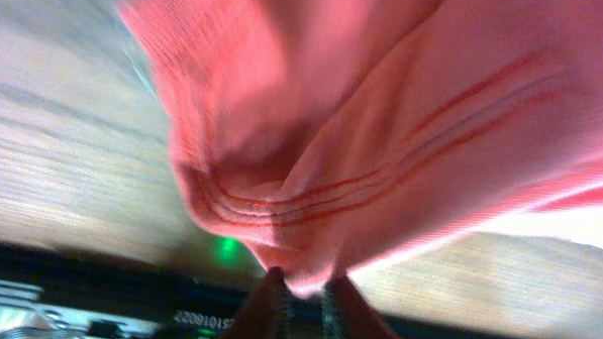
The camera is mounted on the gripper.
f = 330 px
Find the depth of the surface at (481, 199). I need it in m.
0.10 meters

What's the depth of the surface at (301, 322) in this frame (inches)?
9 inches

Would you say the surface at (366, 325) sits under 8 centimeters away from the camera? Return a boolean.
true

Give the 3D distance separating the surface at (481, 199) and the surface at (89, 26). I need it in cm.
13 centimeters

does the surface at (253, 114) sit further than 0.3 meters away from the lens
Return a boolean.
false

